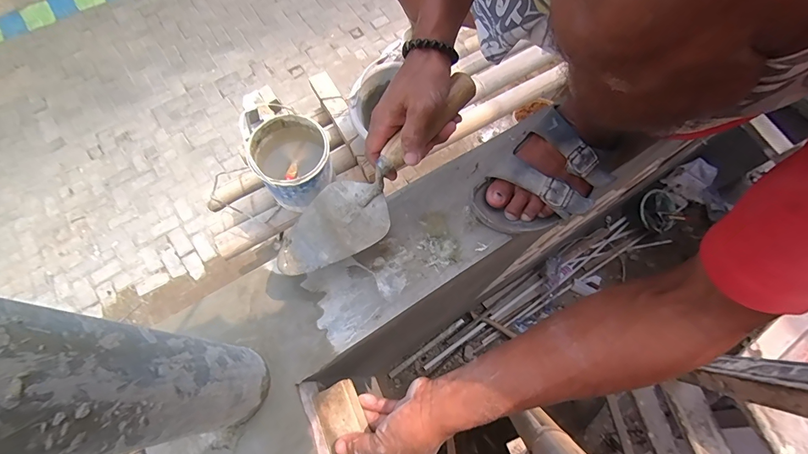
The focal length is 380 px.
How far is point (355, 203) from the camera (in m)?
0.388
